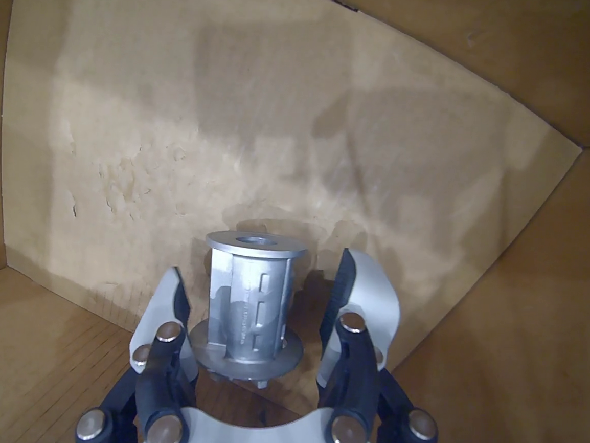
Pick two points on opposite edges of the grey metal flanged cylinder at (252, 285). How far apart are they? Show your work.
Real size: about 6.0 cm
Endpoints: (244, 379), (257, 233)
Apparent size = sqrt((257 - 244)^2 + (379 - 233)^2) = 147 px
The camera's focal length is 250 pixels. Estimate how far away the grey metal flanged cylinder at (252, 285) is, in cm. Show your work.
Depth = focal length * real size / apparent size = 250 * 6.0 / 147 = 10.2 cm
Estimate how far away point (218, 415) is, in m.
0.158
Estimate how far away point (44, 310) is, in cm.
16.7
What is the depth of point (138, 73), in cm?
11.6
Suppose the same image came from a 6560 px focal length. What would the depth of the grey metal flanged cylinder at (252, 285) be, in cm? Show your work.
Depth = focal length * real size / apparent size = 6560 * 6.0 / 147 = 267.8 cm
